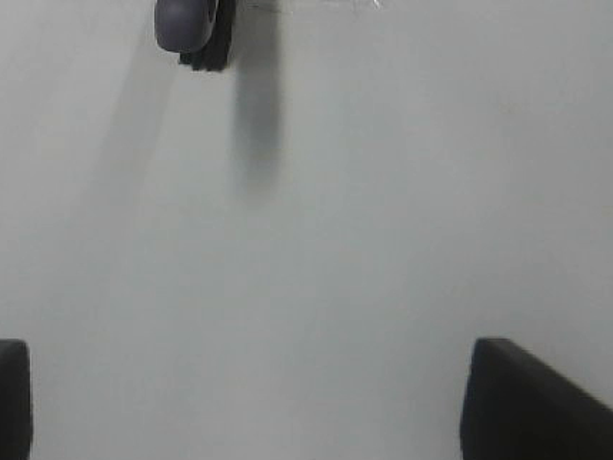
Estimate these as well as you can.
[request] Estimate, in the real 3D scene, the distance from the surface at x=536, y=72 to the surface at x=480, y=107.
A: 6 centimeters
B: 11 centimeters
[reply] A
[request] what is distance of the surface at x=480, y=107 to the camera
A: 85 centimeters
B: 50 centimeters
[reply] B
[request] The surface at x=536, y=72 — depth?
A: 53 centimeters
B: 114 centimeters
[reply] A
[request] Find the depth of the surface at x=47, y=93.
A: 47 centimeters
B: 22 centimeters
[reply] A
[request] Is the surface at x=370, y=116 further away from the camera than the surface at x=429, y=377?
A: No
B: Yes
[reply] B
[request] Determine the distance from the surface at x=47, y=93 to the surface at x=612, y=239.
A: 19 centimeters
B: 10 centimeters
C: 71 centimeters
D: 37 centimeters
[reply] D
